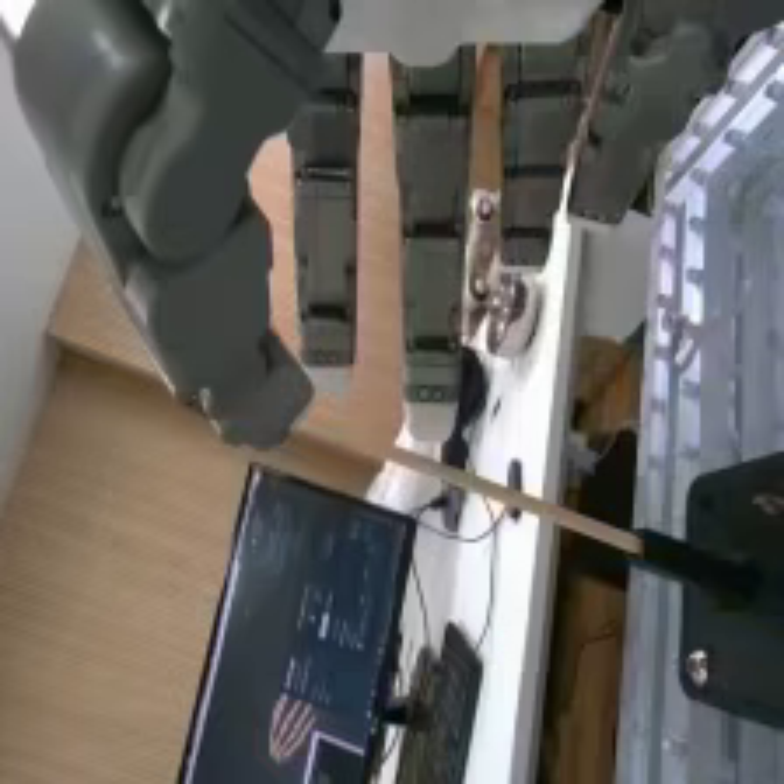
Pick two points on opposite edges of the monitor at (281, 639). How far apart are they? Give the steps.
Actual size ≈ 32.9 cm
Endpoints: (214, 624), (392, 665)
Size in the image = √((392 − 214)² + (665 − 624)²) = 183 px
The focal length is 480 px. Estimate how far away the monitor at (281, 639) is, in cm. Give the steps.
Depth = focal length × actual size / size in the image = 480 × 32.9 / 183 = 86.3 cm
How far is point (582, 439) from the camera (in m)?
1.118
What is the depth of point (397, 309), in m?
2.724
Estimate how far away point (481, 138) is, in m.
3.202
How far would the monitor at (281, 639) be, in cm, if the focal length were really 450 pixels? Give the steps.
Depth = focal length × actual size / size in the image = 450 × 32.9 / 183 = 80.9 cm
